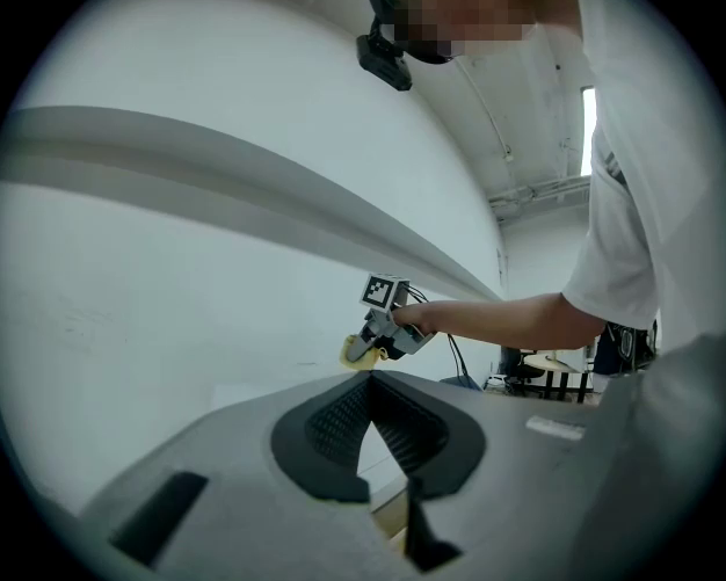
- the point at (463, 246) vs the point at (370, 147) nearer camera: the point at (370, 147)
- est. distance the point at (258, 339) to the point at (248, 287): 141 millimetres
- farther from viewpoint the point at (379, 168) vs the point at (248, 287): the point at (379, 168)
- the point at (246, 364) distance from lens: 391 millimetres
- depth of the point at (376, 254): 709 millimetres
